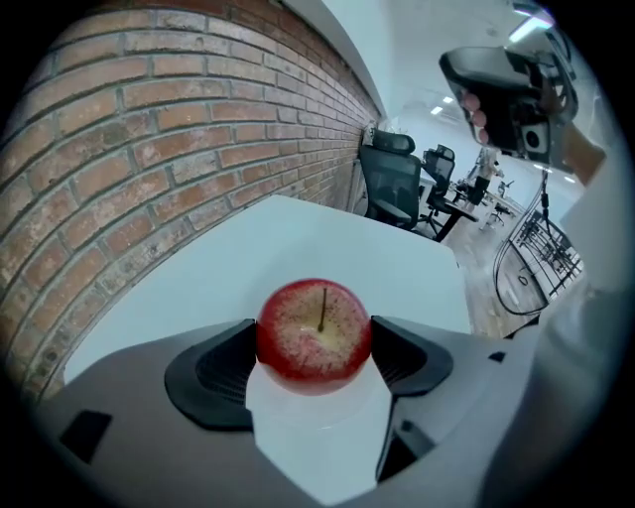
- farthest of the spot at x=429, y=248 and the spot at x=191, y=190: the spot at x=429, y=248
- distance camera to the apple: 67 millimetres
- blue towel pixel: not visible
